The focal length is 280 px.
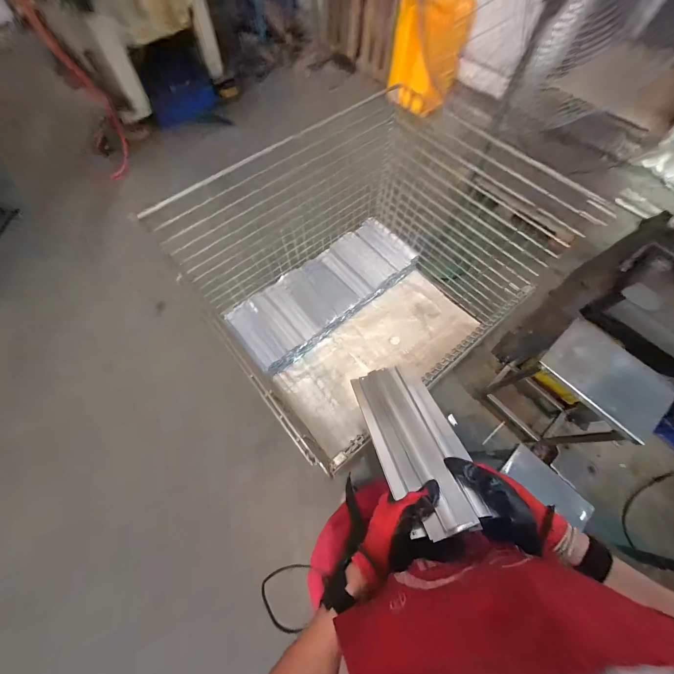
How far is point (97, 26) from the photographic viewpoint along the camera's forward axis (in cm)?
141.6

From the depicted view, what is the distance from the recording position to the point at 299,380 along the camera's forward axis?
1.256 m

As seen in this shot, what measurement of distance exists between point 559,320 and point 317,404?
1.038m

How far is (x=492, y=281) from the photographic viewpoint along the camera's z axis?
1.190m

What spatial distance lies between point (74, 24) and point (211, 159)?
821mm

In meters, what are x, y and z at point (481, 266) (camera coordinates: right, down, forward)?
(0.607, -0.297, 1.193)

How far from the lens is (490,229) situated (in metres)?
1.056

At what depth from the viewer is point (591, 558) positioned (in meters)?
0.304

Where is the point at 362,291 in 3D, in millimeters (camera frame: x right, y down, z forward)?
(125, -223, 1388)

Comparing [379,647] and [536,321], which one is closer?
[379,647]

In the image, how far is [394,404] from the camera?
0.545 metres

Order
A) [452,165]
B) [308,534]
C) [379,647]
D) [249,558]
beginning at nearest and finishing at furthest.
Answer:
[379,647], [452,165], [249,558], [308,534]

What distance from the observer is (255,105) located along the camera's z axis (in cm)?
209.9

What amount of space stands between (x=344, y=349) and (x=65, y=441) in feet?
5.731

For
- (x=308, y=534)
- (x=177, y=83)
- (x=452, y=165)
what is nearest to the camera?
(x=452, y=165)

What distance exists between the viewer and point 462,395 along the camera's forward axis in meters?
1.346

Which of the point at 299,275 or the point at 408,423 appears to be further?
the point at 299,275

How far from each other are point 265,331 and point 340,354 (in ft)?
1.150

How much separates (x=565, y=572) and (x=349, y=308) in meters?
1.144

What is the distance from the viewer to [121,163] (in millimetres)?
1860

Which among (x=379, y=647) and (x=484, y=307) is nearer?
(x=379, y=647)

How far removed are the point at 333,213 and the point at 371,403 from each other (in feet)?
3.229

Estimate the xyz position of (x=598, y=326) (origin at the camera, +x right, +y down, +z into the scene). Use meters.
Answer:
(0.909, -0.035, 0.986)
